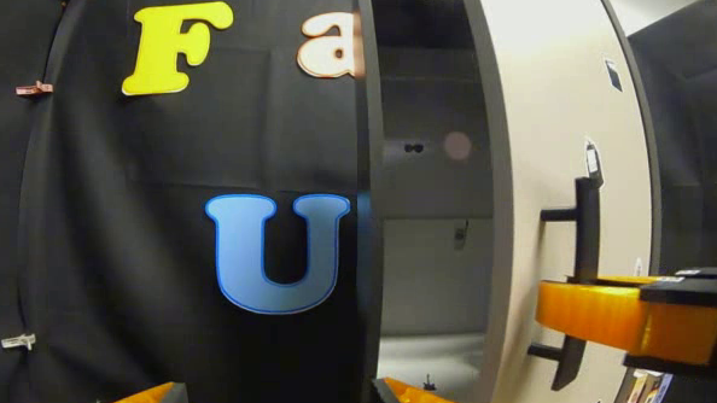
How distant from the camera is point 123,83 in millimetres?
739

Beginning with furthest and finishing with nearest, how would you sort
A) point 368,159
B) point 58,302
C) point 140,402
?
1. point 58,302
2. point 368,159
3. point 140,402

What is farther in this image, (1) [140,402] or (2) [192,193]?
(2) [192,193]

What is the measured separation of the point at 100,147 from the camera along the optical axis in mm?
713

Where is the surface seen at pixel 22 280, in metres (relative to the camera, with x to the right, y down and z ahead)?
(-0.686, 0.193, 0.561)

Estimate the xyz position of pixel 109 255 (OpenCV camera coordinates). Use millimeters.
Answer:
(-540, 137, 710)

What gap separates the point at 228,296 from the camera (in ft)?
2.633

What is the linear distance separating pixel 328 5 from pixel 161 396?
3.409 feet

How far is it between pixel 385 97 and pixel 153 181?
537 millimetres

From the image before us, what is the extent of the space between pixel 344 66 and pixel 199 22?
1.288 ft

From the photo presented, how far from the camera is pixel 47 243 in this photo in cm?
62.7

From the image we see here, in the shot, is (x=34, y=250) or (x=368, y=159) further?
(x=34, y=250)

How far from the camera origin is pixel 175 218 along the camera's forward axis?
0.777 m

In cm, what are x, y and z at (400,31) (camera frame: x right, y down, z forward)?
(8.2, -32.0, 59.3)

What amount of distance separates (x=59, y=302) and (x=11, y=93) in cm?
54.1

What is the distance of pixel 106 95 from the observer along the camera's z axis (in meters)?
0.724

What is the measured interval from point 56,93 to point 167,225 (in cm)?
45.0

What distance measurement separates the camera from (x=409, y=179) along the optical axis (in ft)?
2.298

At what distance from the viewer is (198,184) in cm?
79.8

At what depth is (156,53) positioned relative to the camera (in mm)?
772

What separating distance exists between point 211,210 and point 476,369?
2.099ft

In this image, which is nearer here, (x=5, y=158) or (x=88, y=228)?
(x=5, y=158)

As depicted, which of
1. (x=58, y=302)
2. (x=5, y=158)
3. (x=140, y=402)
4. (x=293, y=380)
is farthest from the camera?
(x=293, y=380)
